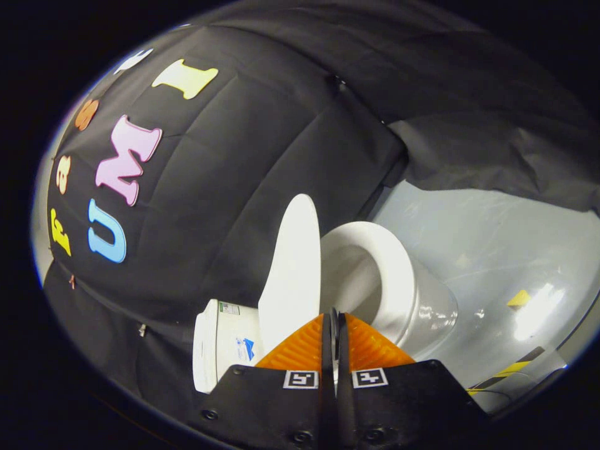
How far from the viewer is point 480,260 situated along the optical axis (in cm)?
55.3

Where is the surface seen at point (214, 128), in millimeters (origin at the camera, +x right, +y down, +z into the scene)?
(-342, -413, 627)

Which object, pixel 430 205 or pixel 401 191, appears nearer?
pixel 430 205

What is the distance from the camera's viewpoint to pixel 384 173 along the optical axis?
92.8cm

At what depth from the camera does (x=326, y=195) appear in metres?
0.913

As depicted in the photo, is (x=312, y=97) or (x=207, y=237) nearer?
(x=312, y=97)

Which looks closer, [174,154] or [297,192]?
[174,154]

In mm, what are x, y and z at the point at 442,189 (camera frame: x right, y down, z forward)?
(731, -223, 837)

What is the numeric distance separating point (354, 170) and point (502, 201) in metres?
0.763

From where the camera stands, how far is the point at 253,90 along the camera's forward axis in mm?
589

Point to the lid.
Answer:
[294, 275]

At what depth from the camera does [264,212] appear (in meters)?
0.859

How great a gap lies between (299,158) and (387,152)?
1.537 feet

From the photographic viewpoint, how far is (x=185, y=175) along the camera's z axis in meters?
0.679

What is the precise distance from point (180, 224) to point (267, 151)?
0.504m

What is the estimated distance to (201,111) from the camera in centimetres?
57.2

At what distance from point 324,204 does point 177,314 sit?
1187 millimetres

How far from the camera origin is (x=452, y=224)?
2.436ft
